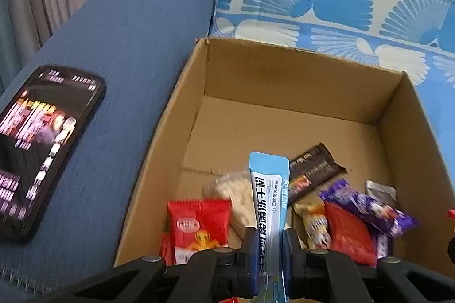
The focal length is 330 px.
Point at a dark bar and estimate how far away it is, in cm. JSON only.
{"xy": [316, 165], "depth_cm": 39.9}
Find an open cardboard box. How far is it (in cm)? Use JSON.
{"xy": [396, 99], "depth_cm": 43.5}
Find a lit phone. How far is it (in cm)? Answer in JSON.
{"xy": [28, 148], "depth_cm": 19.4}
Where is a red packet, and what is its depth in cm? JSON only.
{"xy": [199, 225], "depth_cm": 31.7}
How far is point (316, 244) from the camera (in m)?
0.31
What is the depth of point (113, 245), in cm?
21.0
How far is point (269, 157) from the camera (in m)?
0.17
